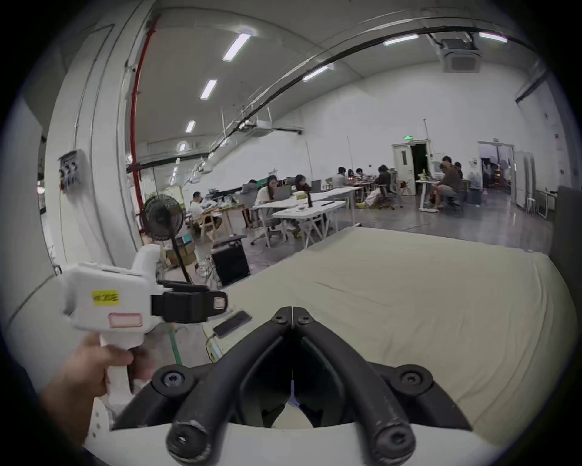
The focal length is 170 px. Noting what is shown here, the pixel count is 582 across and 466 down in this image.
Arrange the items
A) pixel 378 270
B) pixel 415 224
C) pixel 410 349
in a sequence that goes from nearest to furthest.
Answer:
pixel 410 349
pixel 378 270
pixel 415 224

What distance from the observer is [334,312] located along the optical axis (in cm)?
59.3

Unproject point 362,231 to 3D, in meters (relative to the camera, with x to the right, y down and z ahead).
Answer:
(0.607, -0.015, 1.391)

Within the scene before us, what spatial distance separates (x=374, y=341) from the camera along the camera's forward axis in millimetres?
423

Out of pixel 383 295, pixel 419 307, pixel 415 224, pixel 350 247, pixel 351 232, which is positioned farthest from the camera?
pixel 415 224

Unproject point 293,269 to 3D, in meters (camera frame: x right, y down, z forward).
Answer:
(0.017, 0.208, 0.984)

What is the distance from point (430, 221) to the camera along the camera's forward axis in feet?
8.833

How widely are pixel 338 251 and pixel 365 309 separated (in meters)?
0.577

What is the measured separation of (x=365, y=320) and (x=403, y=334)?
14.9 centimetres

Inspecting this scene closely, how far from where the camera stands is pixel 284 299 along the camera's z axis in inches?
28.54

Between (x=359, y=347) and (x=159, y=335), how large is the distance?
1.647 m

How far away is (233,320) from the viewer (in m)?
0.622

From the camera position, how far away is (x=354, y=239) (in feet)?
4.133

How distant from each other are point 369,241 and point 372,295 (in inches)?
23.69

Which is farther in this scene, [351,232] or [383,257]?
[351,232]

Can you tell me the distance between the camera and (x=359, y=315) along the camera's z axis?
21.52 inches

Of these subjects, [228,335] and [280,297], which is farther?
[280,297]

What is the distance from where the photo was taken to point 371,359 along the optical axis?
1.206 ft

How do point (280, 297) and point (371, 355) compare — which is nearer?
point (371, 355)

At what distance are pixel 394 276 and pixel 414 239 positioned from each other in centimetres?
53.2

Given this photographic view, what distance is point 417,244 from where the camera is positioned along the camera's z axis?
95.8 cm

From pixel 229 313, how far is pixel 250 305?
4.05 inches

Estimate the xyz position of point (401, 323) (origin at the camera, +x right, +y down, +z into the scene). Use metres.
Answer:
(0.374, 0.306, 0.452)
